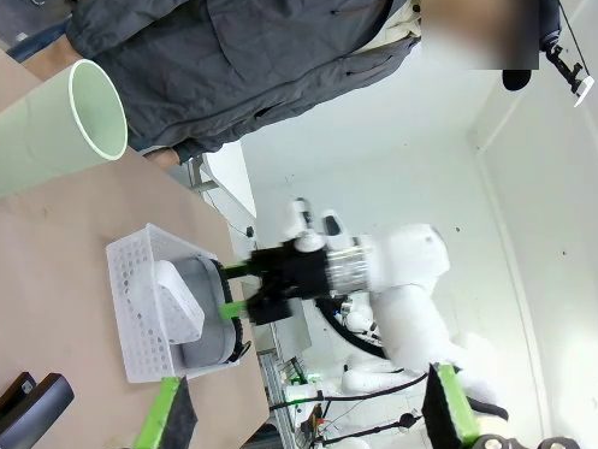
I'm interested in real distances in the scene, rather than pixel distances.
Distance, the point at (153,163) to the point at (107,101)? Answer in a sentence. Measured point to point, the point at (153,163) and the point at (107,101) are 0.513 m apart.
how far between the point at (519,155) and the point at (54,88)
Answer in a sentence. From the point at (519,155) to the point at (54,88) it is 3.171 m.
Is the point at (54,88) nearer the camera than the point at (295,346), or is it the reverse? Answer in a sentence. From the camera's viewpoint, the closer of the point at (54,88) and the point at (295,346) is the point at (54,88).
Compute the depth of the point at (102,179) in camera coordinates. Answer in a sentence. Measured from the camera, the point at (102,179) is 0.598 m away.
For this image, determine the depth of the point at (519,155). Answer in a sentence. The distance between the lens and the point at (519,155) is 2.874 m.
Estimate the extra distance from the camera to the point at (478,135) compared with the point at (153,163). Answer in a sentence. Taking the point at (153,163) as the reference, the point at (478,135) is farther away by 2.679 m.
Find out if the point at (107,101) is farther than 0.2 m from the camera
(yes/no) yes
